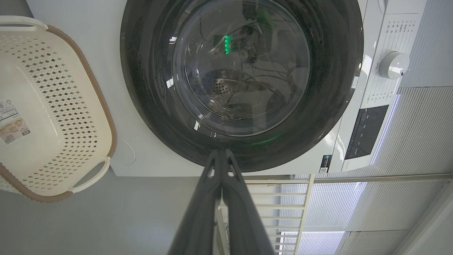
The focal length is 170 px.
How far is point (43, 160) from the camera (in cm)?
35.5
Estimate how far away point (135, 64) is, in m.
0.331
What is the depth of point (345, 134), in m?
0.399
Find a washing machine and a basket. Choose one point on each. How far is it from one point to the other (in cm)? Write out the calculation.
Washing machine: pixel (263, 77), depth ≈ 37.8 cm
Basket: pixel (58, 134), depth ≈ 39.5 cm
Gap across the image ≈ 49.4 cm
Depth gap = 39.5 - 37.8 = 1.7 cm
Distance = sqrt(gap across the image^2 + depth gap^2) = sqrt(49.4^2 + 1.7^2) = 49.4 cm
